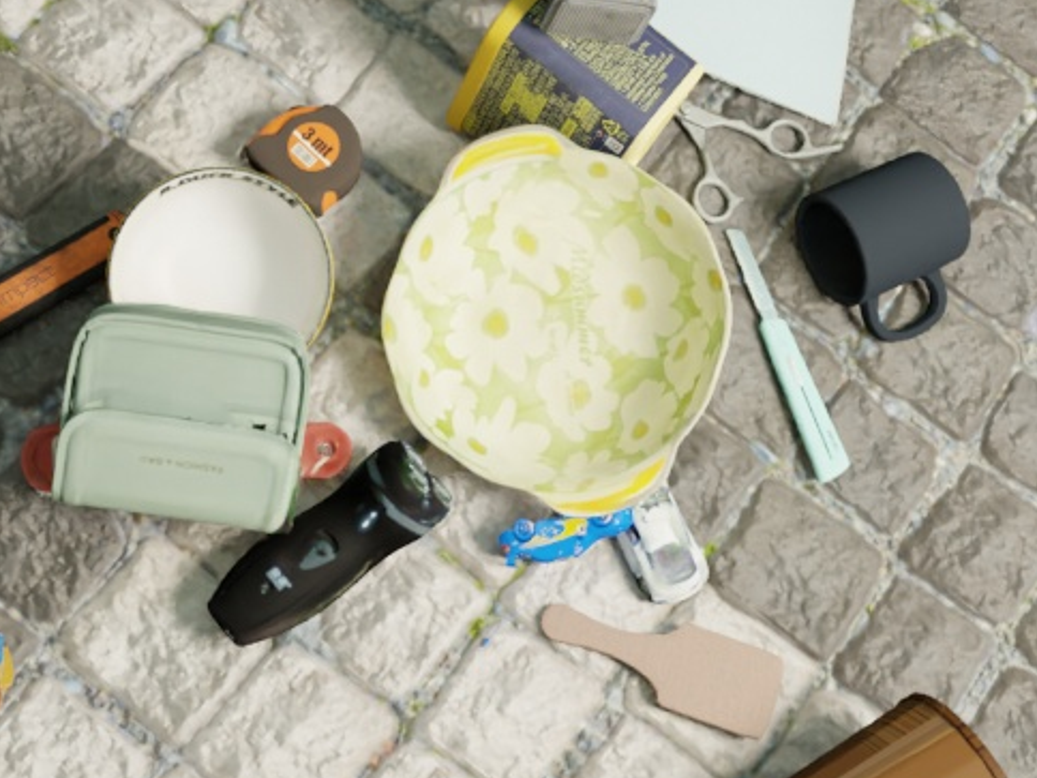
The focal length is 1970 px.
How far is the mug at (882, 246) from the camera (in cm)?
117.4
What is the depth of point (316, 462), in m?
1.030
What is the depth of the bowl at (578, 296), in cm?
108.8
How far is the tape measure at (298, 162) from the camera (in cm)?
112.5
